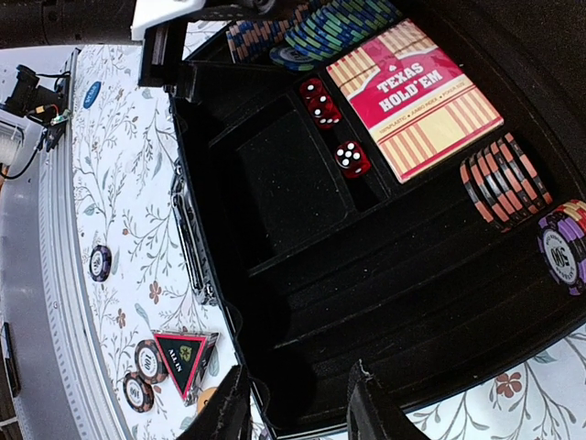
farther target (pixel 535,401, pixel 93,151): pixel 93,151
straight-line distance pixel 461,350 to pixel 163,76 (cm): 20.2
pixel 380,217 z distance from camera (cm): 15.4
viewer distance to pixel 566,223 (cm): 9.4
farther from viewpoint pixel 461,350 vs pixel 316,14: pixel 316,14
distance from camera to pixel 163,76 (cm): 13.7
